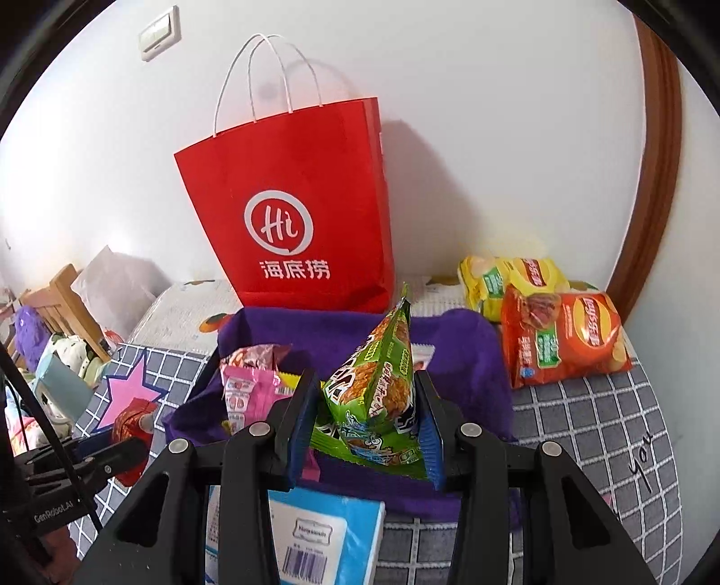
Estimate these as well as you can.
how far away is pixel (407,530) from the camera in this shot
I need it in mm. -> 178 mm
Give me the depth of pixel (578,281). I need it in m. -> 0.397 m
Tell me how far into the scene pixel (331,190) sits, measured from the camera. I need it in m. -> 0.250 m
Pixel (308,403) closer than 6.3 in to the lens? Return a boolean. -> True
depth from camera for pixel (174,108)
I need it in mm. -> 273 mm
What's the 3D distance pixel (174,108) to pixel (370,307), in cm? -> 44.9 cm
